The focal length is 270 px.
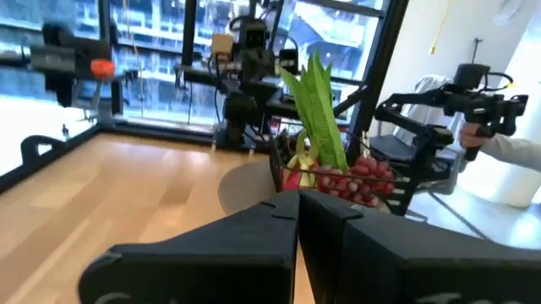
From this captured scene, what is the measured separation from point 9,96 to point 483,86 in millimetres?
3509

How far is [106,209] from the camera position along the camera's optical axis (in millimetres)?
454

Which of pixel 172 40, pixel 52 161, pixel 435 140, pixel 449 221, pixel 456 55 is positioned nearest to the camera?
pixel 52 161

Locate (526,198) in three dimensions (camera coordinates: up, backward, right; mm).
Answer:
(-445, -2761, 2586)

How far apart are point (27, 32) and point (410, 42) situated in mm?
3681

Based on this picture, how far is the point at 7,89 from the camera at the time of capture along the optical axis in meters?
2.50

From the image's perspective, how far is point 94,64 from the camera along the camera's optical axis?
6.170 feet

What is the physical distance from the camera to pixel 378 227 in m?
0.07

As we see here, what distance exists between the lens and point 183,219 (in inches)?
18.33

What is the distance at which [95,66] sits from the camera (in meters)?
1.88

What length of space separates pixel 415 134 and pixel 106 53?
2100 mm

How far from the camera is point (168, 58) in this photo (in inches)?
104.85

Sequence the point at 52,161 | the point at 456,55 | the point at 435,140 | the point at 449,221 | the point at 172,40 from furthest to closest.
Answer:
the point at 456,55
the point at 172,40
the point at 449,221
the point at 435,140
the point at 52,161

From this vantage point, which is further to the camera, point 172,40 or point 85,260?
point 172,40

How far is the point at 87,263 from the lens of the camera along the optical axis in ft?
1.13

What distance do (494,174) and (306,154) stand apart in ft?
10.57

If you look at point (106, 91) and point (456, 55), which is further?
point (456, 55)

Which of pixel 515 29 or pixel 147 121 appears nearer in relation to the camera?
pixel 147 121

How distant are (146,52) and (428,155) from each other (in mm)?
2672

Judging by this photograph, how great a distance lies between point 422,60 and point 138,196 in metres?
3.40

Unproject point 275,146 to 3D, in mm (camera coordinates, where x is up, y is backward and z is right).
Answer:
(19, -592, 7)

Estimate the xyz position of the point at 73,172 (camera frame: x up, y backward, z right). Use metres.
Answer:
(-0.035, -0.545, -0.400)

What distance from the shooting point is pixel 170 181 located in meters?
0.58
